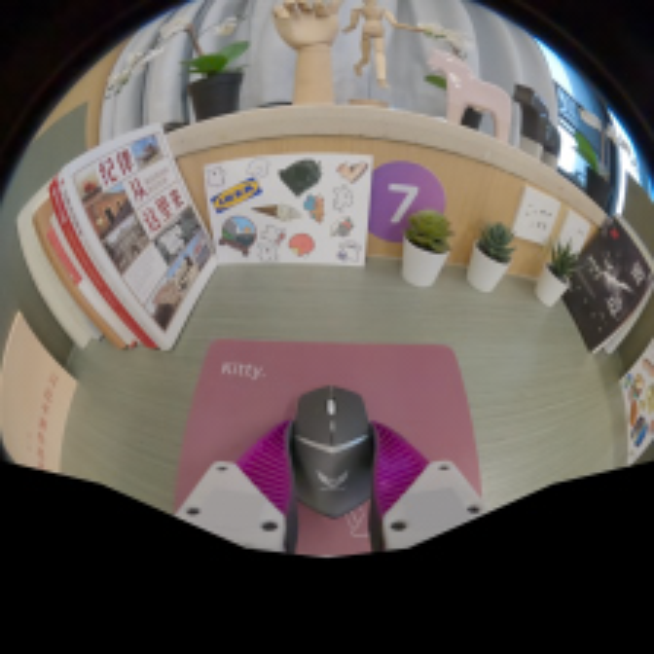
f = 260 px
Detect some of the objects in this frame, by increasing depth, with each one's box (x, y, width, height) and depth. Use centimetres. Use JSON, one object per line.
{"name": "pink mouse pad", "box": [175, 339, 307, 219], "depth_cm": 22.3}
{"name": "purple round sign", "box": [371, 161, 76, 81], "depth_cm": 27.3}
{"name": "small potted succulent", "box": [403, 210, 50, 76], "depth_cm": 27.6}
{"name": "small potted succulent", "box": [467, 222, 47, 70], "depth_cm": 28.0}
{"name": "white sticker sheet", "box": [204, 152, 170, 114], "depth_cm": 29.2}

